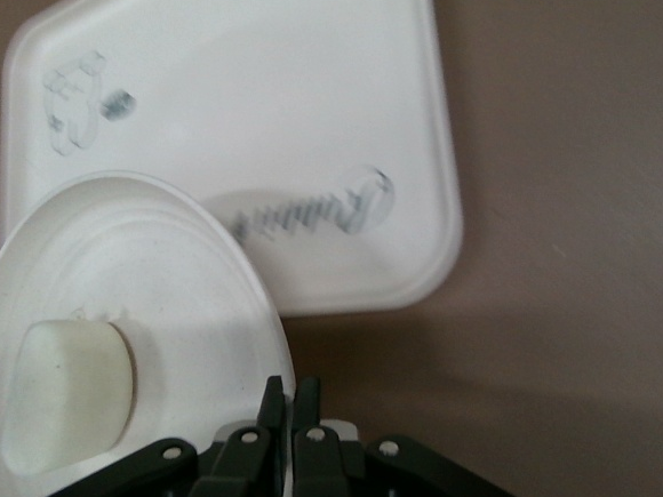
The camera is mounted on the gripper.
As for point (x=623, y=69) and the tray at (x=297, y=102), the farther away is the tray at (x=297, y=102).
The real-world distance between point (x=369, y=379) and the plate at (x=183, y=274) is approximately 9.4cm.
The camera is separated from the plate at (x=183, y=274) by 19.2cm.
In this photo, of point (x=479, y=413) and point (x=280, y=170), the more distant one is point (x=280, y=170).
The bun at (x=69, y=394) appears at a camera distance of 17.9cm.
